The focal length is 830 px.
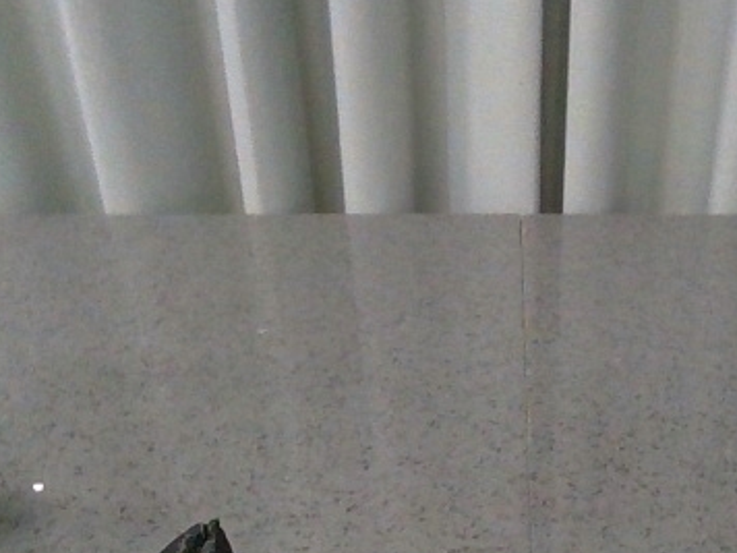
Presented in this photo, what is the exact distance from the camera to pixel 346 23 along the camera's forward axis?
2.125 feet

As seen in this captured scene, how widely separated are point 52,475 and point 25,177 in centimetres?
43.4

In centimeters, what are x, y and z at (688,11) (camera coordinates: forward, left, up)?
(62.3, -24.4, 20.2)

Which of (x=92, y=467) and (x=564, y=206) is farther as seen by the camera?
(x=564, y=206)

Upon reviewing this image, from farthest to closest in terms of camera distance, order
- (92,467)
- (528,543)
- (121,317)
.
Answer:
(121,317)
(92,467)
(528,543)

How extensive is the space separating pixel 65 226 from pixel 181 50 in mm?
169

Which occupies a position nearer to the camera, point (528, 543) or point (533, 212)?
point (528, 543)

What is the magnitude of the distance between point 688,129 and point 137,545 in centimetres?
52.8

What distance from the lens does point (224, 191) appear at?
766 mm

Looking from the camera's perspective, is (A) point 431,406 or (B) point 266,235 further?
(B) point 266,235

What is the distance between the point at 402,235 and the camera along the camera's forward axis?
2.109 ft

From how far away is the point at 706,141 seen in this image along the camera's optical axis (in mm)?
656

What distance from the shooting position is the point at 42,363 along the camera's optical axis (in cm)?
49.3

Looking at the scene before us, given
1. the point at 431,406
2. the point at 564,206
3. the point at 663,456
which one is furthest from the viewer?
the point at 564,206

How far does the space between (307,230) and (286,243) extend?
0.03 meters

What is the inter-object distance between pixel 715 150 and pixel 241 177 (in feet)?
1.34

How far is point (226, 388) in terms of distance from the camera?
454 mm

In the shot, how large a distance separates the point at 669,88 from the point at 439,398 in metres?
0.37

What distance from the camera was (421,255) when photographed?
0.60 metres

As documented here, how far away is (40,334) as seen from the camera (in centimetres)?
52.5

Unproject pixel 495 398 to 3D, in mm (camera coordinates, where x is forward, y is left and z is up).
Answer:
(425, -67, -64)

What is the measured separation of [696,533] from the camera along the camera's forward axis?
32.1 centimetres

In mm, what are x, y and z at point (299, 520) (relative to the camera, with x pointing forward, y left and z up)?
(349, 29, -104)
